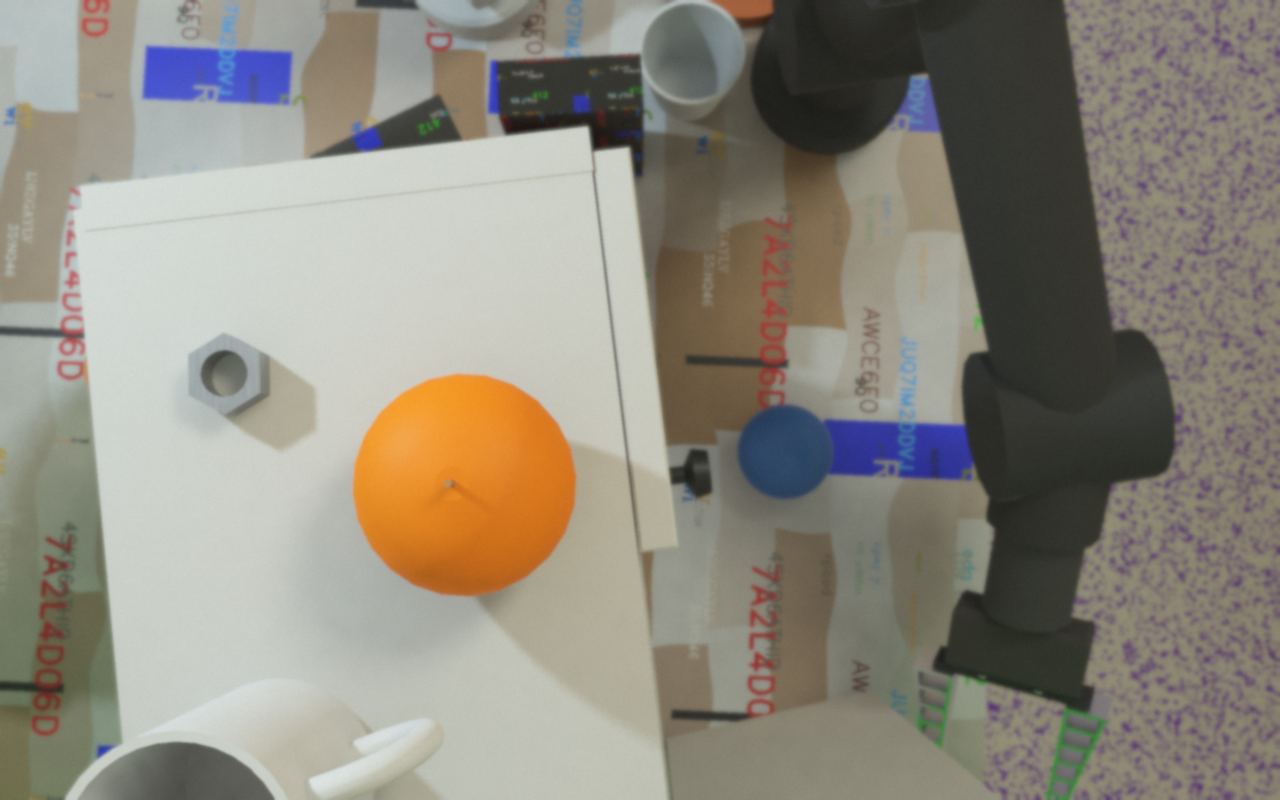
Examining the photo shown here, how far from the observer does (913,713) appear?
3.225 feet

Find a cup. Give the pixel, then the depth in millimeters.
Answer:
[691, 57], 1012 millimeters

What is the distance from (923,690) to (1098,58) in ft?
4.44

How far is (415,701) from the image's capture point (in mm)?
499

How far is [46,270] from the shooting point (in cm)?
100.4

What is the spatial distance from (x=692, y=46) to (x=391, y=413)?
24.28 inches

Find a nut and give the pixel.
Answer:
(205, 368)

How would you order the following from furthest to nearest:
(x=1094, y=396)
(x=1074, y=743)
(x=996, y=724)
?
(x=996, y=724), (x=1074, y=743), (x=1094, y=396)

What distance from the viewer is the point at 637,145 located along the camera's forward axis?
0.92m

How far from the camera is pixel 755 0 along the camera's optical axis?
99.4 centimetres

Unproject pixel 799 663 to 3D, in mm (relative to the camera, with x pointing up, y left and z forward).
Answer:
(-189, -114, 985)

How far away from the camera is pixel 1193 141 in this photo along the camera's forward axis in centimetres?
194.4

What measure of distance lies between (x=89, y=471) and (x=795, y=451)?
19.96 inches

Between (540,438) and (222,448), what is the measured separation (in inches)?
5.25

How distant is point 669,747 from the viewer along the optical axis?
3.090 feet

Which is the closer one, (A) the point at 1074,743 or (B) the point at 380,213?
(B) the point at 380,213

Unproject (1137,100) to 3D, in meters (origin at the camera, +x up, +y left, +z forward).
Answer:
(0.424, -0.704, 1.948)

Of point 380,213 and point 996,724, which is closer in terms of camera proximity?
point 380,213

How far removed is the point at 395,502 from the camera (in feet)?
1.44
